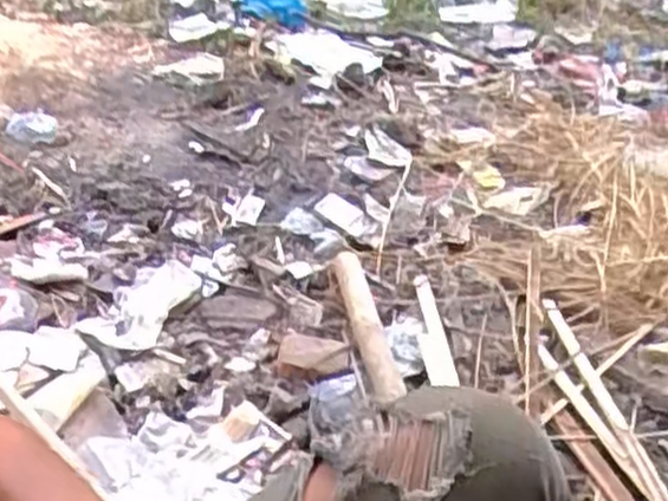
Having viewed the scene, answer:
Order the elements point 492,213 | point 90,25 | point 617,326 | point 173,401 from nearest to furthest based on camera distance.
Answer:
1. point 173,401
2. point 617,326
3. point 492,213
4. point 90,25

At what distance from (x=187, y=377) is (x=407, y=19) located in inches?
48.11

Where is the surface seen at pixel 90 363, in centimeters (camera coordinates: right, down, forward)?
(-32.5, 15.1, 119.7)

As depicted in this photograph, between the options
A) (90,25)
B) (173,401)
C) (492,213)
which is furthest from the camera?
(90,25)

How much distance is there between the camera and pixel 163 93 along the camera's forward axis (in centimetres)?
175.9

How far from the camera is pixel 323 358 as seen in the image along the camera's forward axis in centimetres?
122.3

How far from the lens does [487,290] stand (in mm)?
1361

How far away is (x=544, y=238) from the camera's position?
150.1cm

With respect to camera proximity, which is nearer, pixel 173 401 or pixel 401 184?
pixel 173 401

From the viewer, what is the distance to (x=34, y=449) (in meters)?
0.42

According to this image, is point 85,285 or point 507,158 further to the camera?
point 507,158

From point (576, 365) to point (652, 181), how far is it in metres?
0.56

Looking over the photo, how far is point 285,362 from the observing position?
1.21 meters

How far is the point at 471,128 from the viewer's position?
5.716 ft

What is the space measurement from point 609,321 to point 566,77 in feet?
2.76

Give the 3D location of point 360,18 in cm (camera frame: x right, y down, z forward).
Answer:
(6.1, -54.5, 211.0)

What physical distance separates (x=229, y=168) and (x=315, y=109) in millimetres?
269

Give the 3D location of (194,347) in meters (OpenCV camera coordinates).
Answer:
(-0.193, 0.135, 1.237)

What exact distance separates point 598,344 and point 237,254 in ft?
1.84

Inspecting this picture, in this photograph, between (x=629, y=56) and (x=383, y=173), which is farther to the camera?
(x=629, y=56)

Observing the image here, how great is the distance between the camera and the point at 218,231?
57.30 inches

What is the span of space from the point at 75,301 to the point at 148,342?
0.14 metres

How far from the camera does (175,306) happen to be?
4.280 ft
